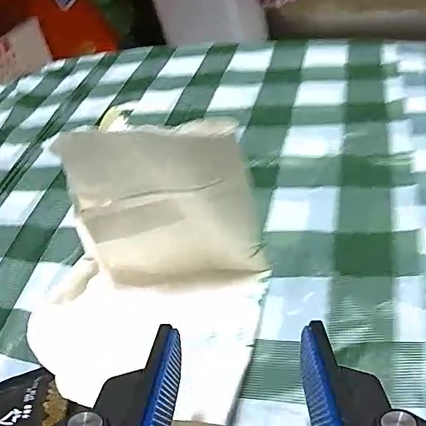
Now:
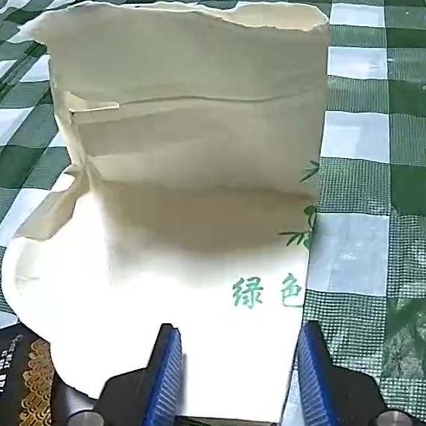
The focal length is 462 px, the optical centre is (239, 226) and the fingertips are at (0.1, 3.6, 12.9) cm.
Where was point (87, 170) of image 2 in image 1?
[97, 255]
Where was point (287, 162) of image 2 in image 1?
[239, 241]
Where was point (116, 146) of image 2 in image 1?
[116, 233]
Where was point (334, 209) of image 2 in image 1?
[285, 274]
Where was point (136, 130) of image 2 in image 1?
[130, 219]
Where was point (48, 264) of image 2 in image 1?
[62, 320]
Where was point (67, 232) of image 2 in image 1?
[76, 300]
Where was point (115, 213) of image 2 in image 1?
[117, 285]
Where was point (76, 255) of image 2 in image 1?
[87, 316]
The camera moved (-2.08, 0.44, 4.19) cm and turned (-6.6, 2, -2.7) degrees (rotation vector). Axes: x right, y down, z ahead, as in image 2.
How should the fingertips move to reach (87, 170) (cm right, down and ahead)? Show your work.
In image 1: (97, 255)
Lens distortion: too large to triangulate
Depth ≈ 14.9 cm
Right of the camera ≈ -5.1 cm
Down from the camera ≈ -1.9 cm
From the fingertips = (right, down, depth) - fingertips = (-5.1, -1.9, 14.9) - (0.1, 3.6, 12.9) = (-5.2, -5.5, 2.0) cm
Is that point where the fingertips would close? no
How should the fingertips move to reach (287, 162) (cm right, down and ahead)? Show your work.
In image 1: (239, 241)
Lens distortion: small
Without the rotation = (239, 241) rotated by (6.6, -2, 2.7) degrees = (223, 187)
Shift in x = 223 - 287 = -64 px
Pixels from centre = 223 - 239 = -16 px
Depth = (focal length × move right - pixels from centre × move ahead) / shift = (462 × (-2.08) - (-16) × 4.19) / (-64) = (-960.96 - (-67.04)) / (-64) = -893.92 / (-64) = 14.0 cm
Right of the camera = (x - centre x) × depth / focal length = (287 - 239) × 14.0 / 462 = 1.5 cm
Down from the camera = (y - centre y) × depth / focal length = (162 - 226) × 14.0 / 462 = -1.9 cm
From the fingertips = (right, down, depth) - fingertips = (1.5, -1.9, 14.0) - (0.1, 3.6, 12.9) = (1.4, -5.5, 1.1) cm
Is that point where the fingertips would close? no
